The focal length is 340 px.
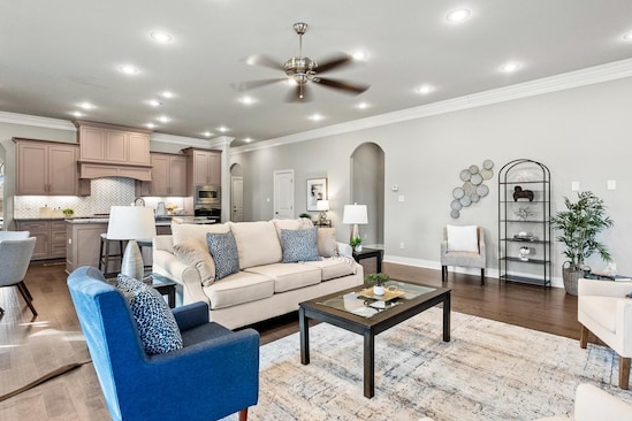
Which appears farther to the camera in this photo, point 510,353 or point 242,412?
point 510,353

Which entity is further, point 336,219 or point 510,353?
point 336,219

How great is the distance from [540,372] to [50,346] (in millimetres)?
3809

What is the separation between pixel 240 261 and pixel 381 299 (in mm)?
1604

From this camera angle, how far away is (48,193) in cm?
686

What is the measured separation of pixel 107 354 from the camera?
1291 millimetres

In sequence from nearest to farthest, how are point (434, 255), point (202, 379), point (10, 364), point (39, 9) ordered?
point (202, 379) → point (10, 364) → point (39, 9) → point (434, 255)

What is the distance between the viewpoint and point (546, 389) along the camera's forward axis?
215cm

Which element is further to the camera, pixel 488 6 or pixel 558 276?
pixel 558 276

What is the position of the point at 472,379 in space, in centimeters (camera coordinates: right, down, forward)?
(104, 112, 228)

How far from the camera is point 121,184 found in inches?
314

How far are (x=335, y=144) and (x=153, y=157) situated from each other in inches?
174

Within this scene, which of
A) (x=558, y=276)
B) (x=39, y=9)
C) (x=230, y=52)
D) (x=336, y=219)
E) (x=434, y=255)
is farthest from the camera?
(x=336, y=219)

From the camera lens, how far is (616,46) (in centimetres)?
375

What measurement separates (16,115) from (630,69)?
10030 millimetres

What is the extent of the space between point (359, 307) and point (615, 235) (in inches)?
157

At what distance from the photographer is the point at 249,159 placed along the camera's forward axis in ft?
33.3

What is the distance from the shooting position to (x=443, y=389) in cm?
216

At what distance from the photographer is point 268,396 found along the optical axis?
210 centimetres

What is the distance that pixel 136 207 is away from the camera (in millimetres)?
2751

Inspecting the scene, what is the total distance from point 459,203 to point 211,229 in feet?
13.6

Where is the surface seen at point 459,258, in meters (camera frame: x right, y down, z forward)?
(2.15, 0.71, 5.07)

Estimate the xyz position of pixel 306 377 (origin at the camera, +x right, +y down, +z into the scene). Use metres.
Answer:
(-0.06, 1.13, 2.32)
